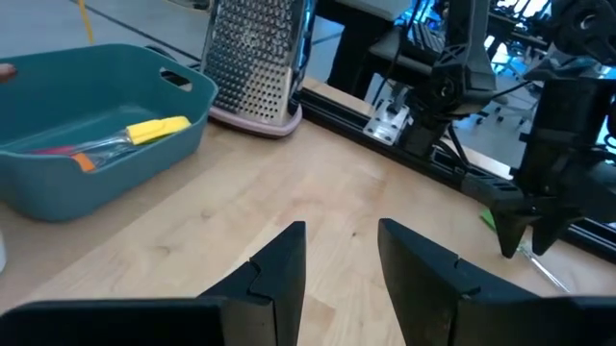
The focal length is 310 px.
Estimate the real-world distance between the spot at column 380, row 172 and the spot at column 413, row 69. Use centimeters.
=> 43.5 cm
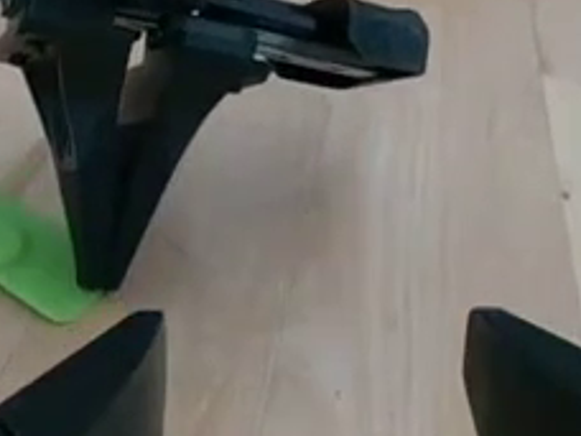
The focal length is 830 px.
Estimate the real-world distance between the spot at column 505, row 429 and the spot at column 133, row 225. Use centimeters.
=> 16.2 cm
